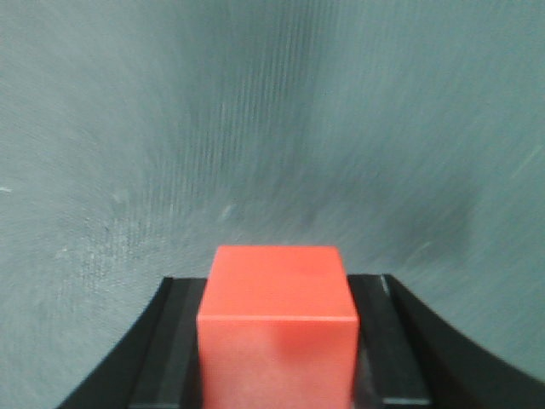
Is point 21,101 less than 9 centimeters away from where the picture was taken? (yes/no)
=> No
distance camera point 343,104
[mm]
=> Around 155 millimeters.
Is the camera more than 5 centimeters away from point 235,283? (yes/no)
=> Yes
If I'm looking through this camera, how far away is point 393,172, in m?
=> About 0.157 meters from the camera.
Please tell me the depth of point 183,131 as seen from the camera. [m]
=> Roughly 0.161 meters from the viewpoint.
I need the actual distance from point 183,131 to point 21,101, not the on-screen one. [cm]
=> They're about 6.4 centimeters apart.
